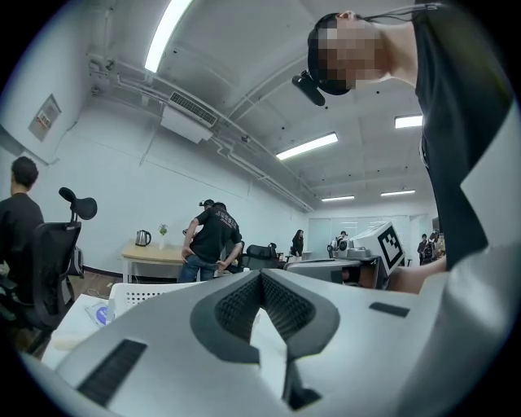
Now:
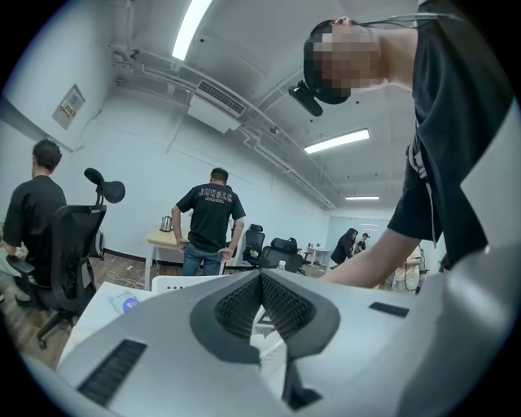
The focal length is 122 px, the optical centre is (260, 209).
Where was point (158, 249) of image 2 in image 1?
[136, 264]
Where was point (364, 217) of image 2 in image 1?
[342, 216]
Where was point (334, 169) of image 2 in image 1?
[308, 173]
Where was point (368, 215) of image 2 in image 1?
[345, 214]
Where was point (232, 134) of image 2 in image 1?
[205, 144]
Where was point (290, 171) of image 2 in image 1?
[265, 177]
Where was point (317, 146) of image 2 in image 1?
[289, 152]
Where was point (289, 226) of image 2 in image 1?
[268, 231]
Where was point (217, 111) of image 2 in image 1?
[189, 121]
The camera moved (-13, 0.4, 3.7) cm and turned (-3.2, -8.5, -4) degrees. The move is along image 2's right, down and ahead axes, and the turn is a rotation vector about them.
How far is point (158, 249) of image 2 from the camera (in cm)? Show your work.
Match in image 1: (136, 264)
Lens distortion: too large to triangulate
Depth by eye ≈ 185.9 cm
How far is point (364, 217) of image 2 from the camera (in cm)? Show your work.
Match in image 1: (342, 216)
Lens distortion: too large to triangulate
Depth by eye ≈ 441.3 cm
